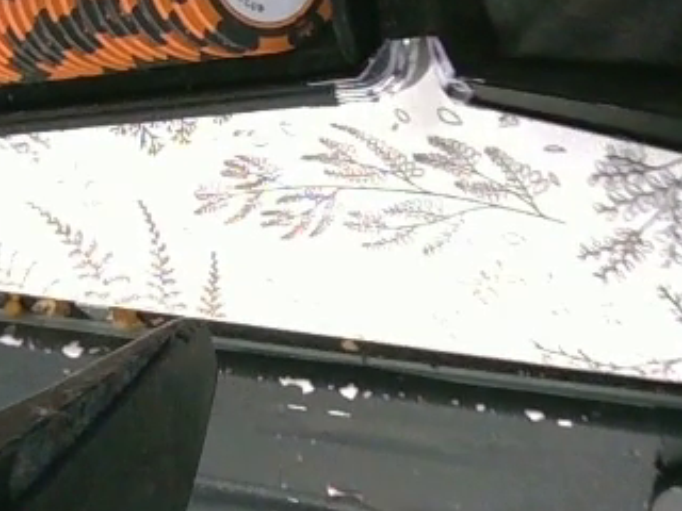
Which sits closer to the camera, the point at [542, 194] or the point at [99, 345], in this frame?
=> The point at [542, 194]
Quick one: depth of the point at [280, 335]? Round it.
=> Approx. 29cm
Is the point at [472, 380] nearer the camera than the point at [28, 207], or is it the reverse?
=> The point at [472, 380]
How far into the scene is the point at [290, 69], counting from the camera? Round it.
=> Approx. 23cm
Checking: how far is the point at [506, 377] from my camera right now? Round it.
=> Approx. 26cm
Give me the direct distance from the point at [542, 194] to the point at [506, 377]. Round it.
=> Approx. 6cm
